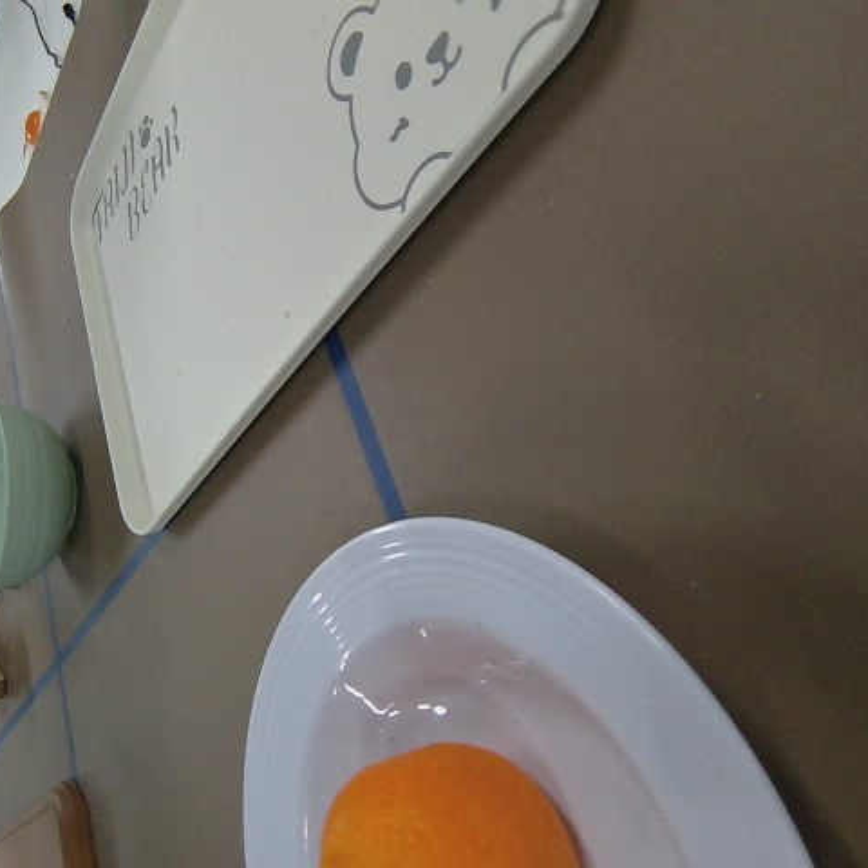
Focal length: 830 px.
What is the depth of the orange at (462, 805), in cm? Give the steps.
Physical span: about 6.1 cm
Edges: (333, 805), (552, 805)
Span in pixels = 552 - 333 = 219 px
Depth = focal length * physical span / span in pixels = 830 * 6.1 / 219 = 23.1 cm
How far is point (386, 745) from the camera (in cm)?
28.2
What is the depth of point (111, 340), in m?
0.528
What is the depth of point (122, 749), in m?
0.511
